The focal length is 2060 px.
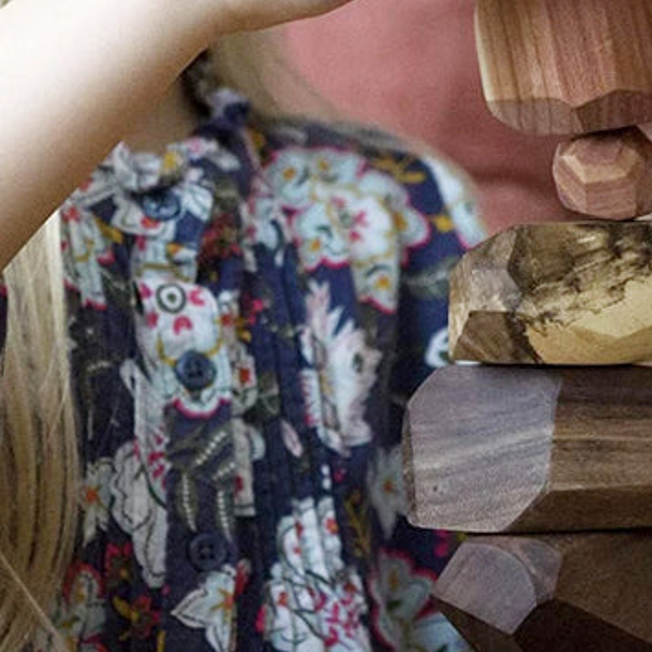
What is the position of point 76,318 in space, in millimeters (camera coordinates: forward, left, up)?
(845, 102, 3)

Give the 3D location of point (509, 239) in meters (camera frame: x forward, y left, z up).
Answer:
(0.50, -0.04, 0.02)

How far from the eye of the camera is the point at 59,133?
58 cm

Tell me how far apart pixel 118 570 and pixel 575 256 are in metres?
0.37

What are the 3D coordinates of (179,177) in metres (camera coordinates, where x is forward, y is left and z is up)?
(0.91, 0.07, 0.07)

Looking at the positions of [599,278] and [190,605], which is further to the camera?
[190,605]

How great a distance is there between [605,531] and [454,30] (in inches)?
41.1

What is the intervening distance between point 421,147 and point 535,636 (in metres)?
0.58

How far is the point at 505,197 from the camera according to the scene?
1491mm

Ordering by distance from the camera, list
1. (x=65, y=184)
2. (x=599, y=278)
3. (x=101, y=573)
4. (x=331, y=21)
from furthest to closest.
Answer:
(x=331, y=21), (x=101, y=573), (x=65, y=184), (x=599, y=278)

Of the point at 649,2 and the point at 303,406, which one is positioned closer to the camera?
the point at 649,2

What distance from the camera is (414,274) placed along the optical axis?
3.18 feet

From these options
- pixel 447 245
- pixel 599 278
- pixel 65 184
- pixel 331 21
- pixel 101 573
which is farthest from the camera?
pixel 331 21

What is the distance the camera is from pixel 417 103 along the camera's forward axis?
149 cm

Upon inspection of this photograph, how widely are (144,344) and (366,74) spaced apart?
67 cm

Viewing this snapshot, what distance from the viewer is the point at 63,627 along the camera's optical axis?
2.63 ft

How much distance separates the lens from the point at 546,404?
19.2 inches

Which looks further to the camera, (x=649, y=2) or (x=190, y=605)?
(x=190, y=605)

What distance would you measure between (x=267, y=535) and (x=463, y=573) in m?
0.38

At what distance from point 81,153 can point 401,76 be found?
926mm

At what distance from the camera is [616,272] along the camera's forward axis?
500 millimetres

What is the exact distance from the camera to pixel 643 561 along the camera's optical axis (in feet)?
1.62

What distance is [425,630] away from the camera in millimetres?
922
